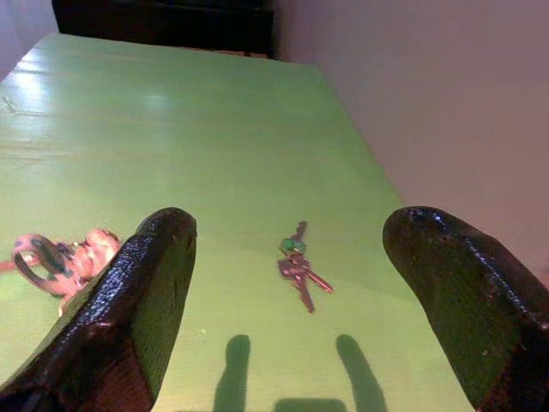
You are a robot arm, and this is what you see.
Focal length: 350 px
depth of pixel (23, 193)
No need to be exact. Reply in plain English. Roughly 266 millimeters from the viewpoint.
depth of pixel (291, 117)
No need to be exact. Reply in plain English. Roughly 442 millimeters from the viewpoint.
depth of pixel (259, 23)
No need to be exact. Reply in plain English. Roughly 861 millimeters from the viewpoint.
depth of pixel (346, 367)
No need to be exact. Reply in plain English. Roughly 209 millimeters from the viewpoint.
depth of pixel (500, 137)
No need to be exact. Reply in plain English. Roughly 247 millimeters from the viewpoint.
